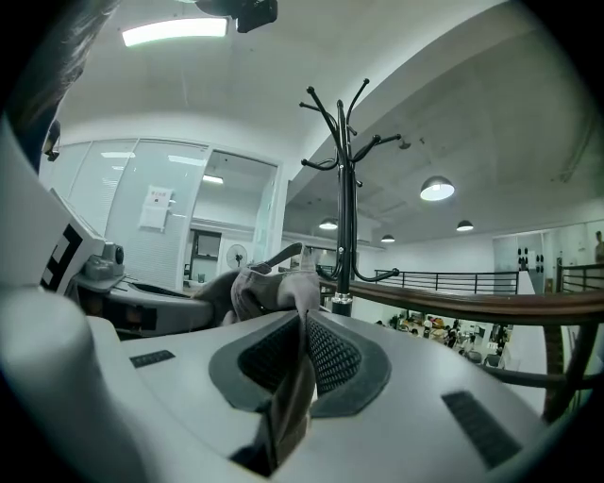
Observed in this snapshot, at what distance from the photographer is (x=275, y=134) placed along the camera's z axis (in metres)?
1.772

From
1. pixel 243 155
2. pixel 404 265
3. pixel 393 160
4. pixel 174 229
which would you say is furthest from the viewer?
pixel 404 265

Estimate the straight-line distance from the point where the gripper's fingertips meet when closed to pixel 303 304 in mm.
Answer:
8

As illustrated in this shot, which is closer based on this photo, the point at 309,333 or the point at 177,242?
the point at 309,333

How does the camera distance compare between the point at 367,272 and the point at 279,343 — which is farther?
the point at 367,272

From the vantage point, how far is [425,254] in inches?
155.14

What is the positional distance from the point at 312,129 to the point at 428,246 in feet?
16.219

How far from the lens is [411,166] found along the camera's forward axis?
239.1 cm

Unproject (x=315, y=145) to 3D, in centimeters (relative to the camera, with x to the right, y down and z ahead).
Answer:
(12.9, -96.8, 130.3)

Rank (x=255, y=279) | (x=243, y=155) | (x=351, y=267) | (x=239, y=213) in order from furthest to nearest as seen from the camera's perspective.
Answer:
(x=239, y=213) > (x=243, y=155) > (x=351, y=267) > (x=255, y=279)

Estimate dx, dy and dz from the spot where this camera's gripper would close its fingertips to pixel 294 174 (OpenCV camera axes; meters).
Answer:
(-0.099, -0.897, 1.643)

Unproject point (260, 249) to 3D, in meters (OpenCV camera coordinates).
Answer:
(-0.593, 0.130, 1.913)

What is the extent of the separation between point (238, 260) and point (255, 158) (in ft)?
10.217

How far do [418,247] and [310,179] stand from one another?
4726 mm

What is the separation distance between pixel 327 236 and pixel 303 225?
3.226 ft

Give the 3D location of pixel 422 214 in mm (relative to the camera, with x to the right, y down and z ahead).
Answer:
(4021, -860, 3952)

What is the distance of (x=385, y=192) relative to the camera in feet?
11.646

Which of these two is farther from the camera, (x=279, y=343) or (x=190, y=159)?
(x=190, y=159)

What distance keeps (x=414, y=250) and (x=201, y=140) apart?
6238mm

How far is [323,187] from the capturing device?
3807mm

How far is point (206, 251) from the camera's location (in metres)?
3.957

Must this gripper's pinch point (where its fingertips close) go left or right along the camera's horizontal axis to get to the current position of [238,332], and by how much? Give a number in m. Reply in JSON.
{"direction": "left", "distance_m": 0.030}

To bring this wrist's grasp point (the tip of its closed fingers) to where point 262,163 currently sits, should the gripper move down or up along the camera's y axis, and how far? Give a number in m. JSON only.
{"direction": "up", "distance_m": 1.079}

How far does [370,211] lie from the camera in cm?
471.9

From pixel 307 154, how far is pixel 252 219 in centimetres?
279.4

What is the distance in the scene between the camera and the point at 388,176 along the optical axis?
2898 mm

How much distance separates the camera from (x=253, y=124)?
1637 millimetres
